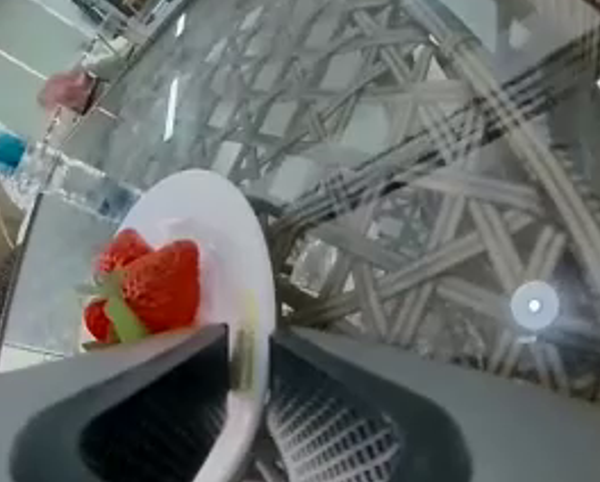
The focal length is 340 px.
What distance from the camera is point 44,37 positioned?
3.46m

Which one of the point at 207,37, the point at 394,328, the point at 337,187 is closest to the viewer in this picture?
the point at 394,328

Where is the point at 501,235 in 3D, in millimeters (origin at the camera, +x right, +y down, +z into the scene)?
(55, 0, 92)

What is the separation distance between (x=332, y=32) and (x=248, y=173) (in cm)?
8.5

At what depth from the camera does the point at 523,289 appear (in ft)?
0.28

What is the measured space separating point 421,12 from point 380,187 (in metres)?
0.08

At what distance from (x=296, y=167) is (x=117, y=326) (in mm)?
101

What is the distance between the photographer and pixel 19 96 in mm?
3264

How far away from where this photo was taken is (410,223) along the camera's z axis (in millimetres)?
110

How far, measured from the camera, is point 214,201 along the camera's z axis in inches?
5.12

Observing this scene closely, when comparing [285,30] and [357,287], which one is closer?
[357,287]

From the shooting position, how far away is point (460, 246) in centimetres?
9.8

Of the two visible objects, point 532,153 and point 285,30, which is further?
point 285,30

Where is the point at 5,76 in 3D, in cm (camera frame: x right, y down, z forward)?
(-377.4, -193.3, 308.2)

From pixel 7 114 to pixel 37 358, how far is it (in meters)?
4.70

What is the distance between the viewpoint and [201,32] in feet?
0.83

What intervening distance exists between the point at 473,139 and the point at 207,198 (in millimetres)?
98

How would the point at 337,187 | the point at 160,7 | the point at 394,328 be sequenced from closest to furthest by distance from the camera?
the point at 394,328 < the point at 337,187 < the point at 160,7

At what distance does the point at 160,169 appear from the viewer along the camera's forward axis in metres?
0.23

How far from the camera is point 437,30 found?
11.6cm

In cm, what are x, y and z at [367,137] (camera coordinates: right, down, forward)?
(2.6, -3.9, 12.8)

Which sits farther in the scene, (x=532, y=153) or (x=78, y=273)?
(x=78, y=273)

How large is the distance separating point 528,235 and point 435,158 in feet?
0.12
